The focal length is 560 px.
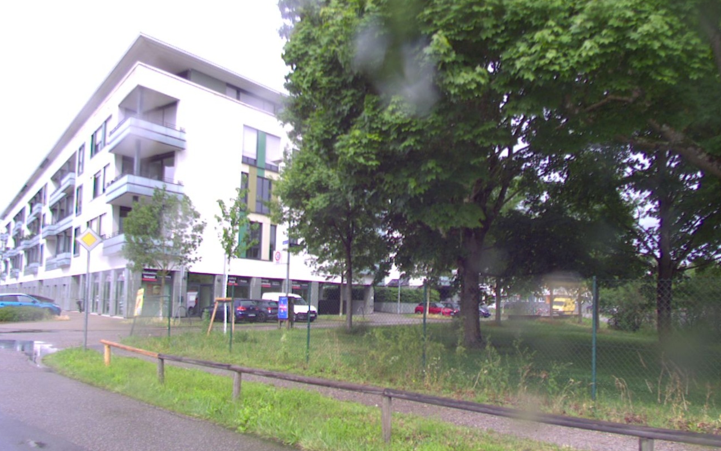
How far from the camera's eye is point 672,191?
19.4 m

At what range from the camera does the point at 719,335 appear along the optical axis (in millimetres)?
27159

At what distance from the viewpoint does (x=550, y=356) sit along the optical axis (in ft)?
55.7

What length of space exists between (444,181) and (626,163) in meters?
19.5

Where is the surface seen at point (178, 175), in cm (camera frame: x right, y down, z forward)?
(-1228, -321, 3855)

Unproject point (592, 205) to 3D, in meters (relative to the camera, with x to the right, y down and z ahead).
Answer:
(11.42, -0.92, 27.37)

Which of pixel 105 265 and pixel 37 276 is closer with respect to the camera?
pixel 105 265

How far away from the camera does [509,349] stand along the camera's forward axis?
18.5 meters

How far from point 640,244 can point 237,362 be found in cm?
1711

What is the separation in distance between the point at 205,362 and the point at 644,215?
1093 inches

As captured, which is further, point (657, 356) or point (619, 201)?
point (619, 201)

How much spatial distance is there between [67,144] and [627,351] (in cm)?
6015

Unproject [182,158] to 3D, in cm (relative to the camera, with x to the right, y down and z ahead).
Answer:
(-1210, -437, 3891)

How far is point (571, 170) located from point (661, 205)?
3702 millimetres

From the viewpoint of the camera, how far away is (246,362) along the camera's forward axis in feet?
40.8

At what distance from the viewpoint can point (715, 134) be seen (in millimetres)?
9668

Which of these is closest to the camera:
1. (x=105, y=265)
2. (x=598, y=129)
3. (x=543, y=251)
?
(x=598, y=129)

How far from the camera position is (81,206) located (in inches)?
1910

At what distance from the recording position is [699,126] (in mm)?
10736

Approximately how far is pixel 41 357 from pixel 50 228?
2324 inches

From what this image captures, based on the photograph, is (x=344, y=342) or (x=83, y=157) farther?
(x=83, y=157)

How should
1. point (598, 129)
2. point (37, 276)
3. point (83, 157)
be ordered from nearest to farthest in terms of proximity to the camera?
point (598, 129) → point (83, 157) → point (37, 276)

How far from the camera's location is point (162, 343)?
15.8 metres
